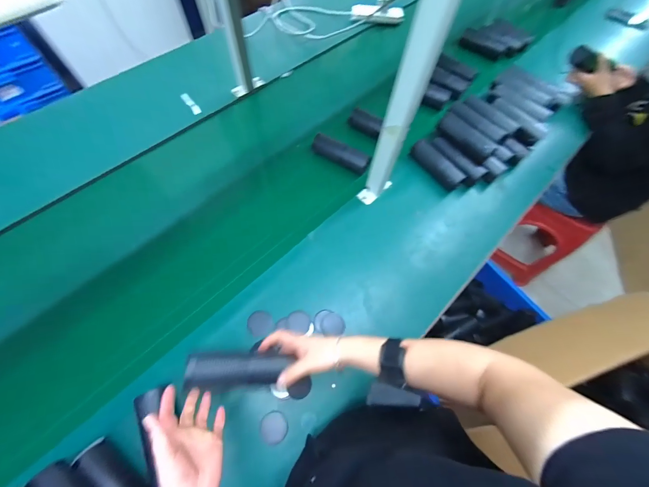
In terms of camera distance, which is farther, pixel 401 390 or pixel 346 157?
pixel 346 157

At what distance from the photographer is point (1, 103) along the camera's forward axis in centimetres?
129.0

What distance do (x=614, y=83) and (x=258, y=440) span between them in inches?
55.20

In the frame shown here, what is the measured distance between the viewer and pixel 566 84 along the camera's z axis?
0.920m

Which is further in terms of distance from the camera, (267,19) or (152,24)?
(152,24)

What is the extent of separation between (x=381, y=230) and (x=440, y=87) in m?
0.544

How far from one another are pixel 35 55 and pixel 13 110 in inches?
12.01

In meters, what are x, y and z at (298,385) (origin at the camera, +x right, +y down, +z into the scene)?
(-0.051, 0.279, 0.546)

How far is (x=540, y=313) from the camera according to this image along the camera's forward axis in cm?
101.0

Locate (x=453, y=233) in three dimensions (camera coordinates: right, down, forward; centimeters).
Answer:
(33.6, -2.5, 72.8)

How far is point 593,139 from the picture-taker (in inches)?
38.53

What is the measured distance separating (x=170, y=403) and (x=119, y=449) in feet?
0.654

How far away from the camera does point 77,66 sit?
142.3 cm

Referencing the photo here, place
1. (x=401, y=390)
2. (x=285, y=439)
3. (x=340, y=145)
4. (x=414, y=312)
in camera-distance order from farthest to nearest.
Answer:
(x=340, y=145), (x=414, y=312), (x=285, y=439), (x=401, y=390)

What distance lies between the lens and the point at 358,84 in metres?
0.999

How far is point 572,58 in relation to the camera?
902mm

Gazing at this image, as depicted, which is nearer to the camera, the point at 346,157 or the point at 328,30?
the point at 346,157

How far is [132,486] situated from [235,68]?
1.027 m

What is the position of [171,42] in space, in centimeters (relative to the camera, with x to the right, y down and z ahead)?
(-87.4, -115.1, 159.5)

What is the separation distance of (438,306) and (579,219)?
850 mm

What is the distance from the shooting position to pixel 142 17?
1.432 metres

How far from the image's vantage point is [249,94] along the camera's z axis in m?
0.922

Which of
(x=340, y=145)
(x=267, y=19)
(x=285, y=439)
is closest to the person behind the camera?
(x=285, y=439)
